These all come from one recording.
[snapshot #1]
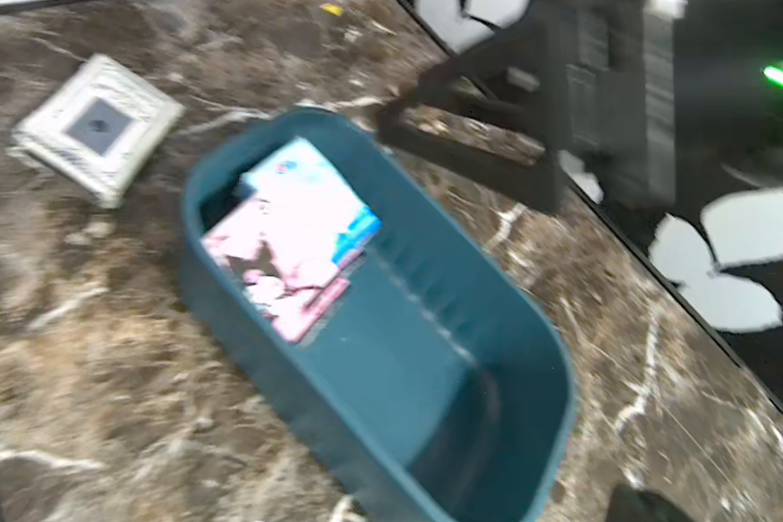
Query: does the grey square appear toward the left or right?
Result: Left
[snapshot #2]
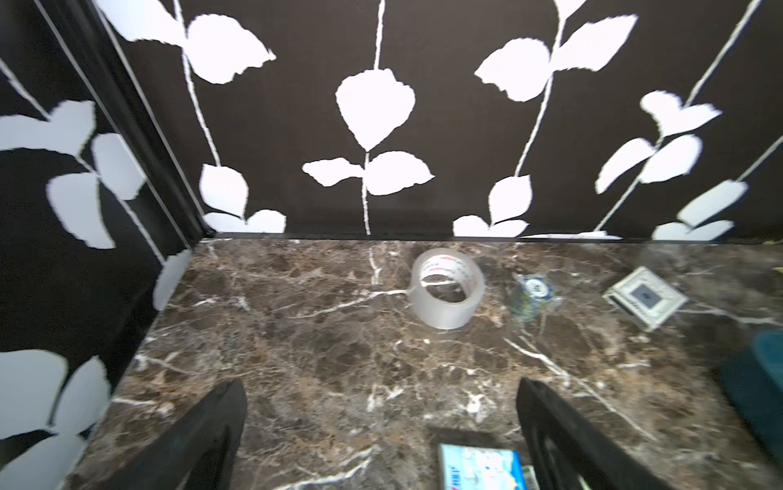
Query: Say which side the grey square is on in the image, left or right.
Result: Right
